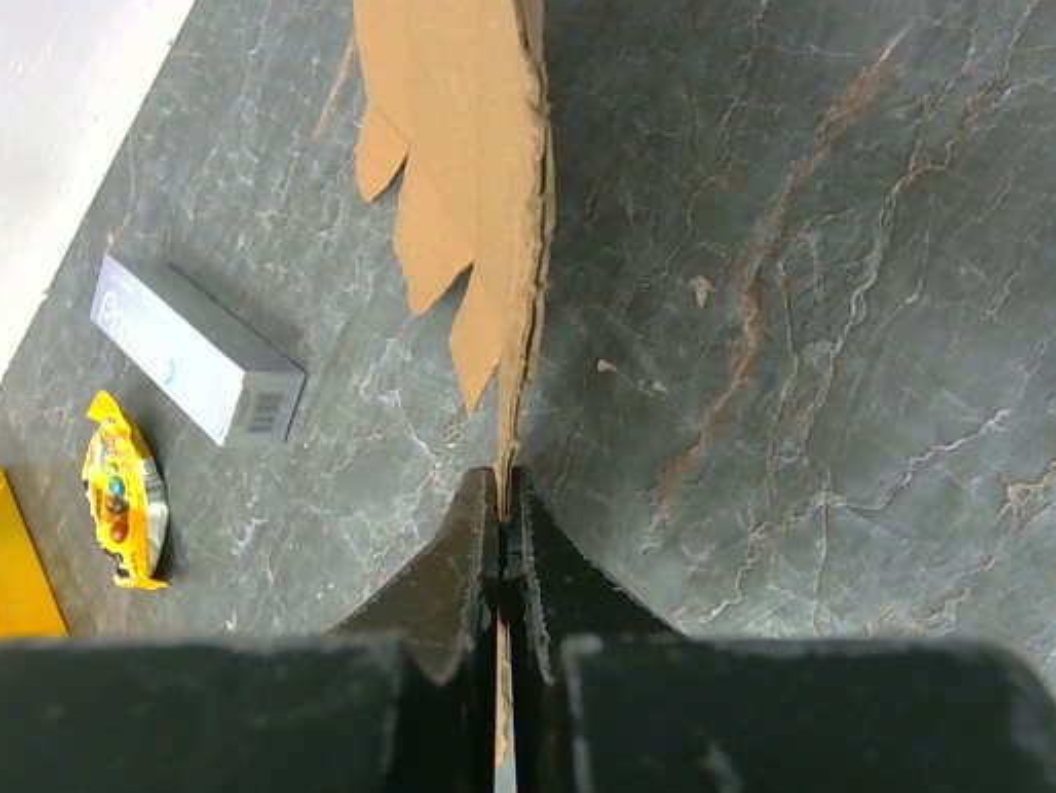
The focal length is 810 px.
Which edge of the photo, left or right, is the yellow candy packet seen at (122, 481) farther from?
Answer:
Right.
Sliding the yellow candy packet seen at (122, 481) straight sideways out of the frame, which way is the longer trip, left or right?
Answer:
Right.
